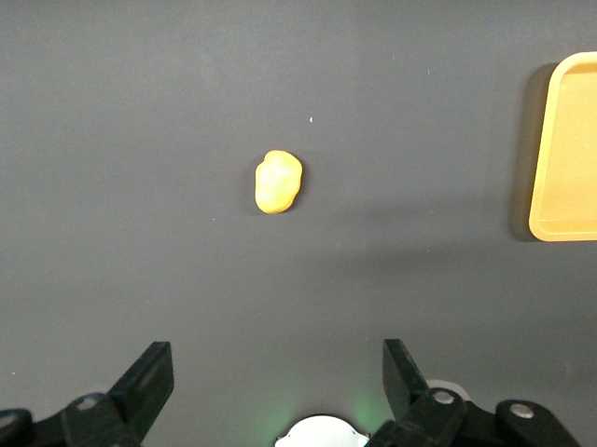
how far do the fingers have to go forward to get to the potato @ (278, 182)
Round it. Something like 34 centimetres.
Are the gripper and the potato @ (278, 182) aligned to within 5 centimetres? No.
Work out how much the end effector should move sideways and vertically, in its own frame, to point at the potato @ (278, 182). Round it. Shift 2 centimetres to the left and 10 centimetres up.
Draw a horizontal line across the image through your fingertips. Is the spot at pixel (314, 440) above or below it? The spot at pixel (314, 440) appears below the fingertips in the image.
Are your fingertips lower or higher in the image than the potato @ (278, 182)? In the image, the fingertips appear lower than the potato @ (278, 182).
